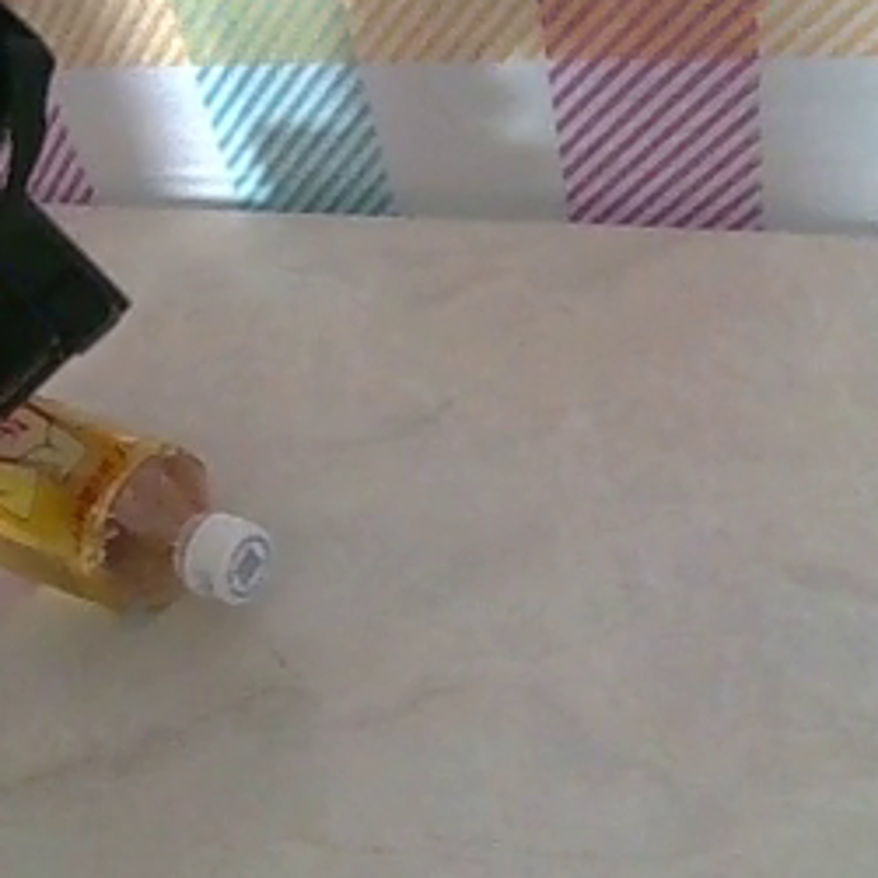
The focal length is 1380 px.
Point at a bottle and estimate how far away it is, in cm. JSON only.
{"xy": [64, 501], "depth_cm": 49.8}
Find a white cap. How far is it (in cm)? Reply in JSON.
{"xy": [222, 554], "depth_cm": 47.9}
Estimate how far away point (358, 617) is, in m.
0.505
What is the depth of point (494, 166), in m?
0.633
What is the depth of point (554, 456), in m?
0.535
